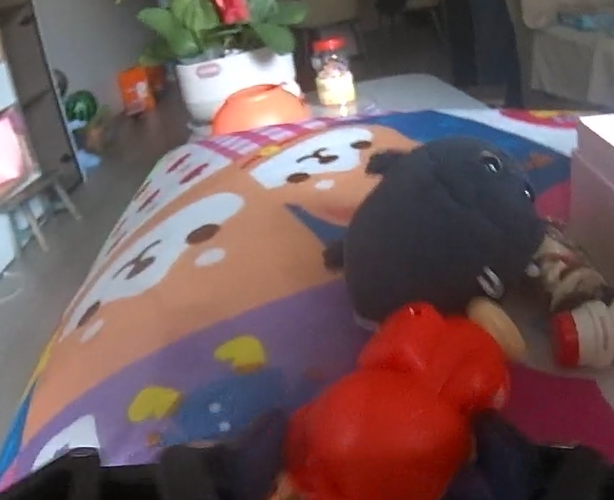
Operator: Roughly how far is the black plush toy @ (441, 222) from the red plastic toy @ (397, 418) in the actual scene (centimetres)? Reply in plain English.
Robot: Estimated: 8.8 centimetres.
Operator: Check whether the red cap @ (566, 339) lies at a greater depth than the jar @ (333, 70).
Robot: No
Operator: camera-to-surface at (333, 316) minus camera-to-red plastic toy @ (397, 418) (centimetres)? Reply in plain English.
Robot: By about 11.9 centimetres.
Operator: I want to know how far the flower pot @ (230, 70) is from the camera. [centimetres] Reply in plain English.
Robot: Somewhere near 104.6 centimetres.
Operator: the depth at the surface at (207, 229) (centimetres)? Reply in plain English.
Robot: About 33.2 centimetres from the camera.
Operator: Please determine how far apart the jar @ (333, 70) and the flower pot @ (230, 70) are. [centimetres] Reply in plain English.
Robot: Looks like 22.7 centimetres.
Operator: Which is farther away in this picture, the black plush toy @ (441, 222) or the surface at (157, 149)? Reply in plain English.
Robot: The surface at (157, 149) sits farther back.
